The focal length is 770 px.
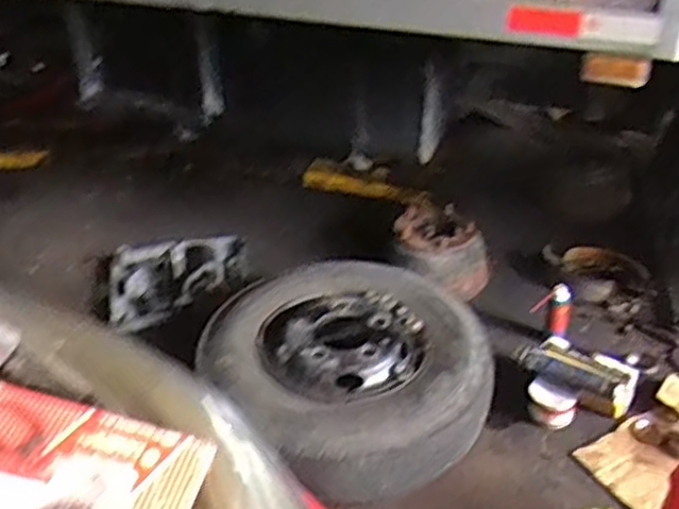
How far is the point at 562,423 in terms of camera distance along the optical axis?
6.386 feet

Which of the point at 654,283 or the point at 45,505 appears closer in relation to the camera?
the point at 45,505

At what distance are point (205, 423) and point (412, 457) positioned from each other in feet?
3.776

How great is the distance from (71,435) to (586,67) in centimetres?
144.7

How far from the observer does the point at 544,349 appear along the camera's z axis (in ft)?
6.811

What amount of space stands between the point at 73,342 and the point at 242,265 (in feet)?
6.289

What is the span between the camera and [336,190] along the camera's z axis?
9.208 ft

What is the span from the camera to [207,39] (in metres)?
2.198

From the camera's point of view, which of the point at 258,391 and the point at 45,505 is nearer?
the point at 45,505

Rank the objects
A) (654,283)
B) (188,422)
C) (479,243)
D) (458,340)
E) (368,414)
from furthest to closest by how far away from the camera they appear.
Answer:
(479,243) → (654,283) → (458,340) → (368,414) → (188,422)

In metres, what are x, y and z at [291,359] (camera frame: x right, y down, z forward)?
(-0.115, 0.253, 1.854)

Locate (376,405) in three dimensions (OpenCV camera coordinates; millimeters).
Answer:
(83, 339, 1737)

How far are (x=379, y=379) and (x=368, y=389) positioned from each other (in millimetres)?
41

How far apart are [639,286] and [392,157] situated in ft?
2.849

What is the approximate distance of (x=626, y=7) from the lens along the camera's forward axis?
1613mm

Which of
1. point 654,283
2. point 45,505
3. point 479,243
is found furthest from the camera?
point 479,243

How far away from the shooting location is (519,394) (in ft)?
6.429

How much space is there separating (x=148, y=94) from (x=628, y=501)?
5.855 feet

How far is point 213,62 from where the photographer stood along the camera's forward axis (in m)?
2.250

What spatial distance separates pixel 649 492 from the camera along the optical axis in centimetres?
179.8

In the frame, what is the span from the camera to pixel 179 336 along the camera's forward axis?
2.444 metres

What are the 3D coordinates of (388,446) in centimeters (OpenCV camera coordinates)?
(11.0, 43.1, 173.7)

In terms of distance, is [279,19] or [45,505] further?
[279,19]
